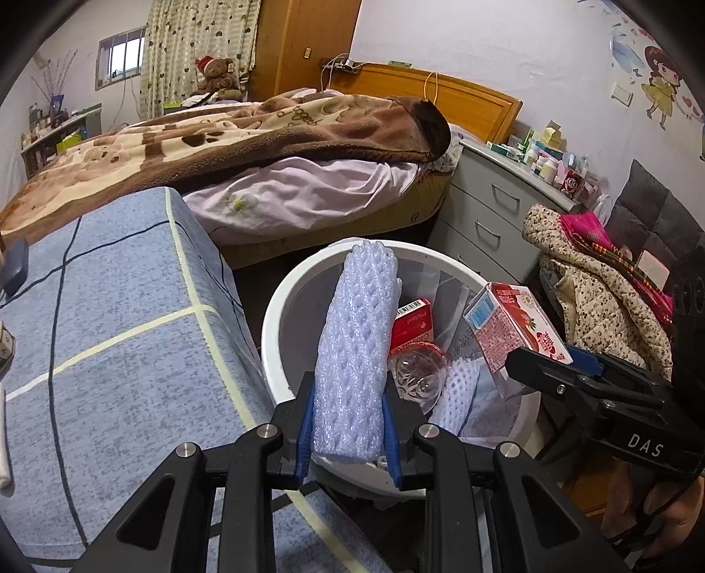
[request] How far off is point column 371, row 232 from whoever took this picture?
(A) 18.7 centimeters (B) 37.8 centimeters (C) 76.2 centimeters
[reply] C
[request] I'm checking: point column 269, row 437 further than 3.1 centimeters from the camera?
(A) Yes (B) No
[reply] A
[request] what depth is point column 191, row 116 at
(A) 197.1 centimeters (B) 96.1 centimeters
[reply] B
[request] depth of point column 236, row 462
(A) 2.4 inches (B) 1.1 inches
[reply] A
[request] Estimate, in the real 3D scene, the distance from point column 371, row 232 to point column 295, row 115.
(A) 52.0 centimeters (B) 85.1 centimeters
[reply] A
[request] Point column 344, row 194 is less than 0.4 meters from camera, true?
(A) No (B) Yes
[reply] A
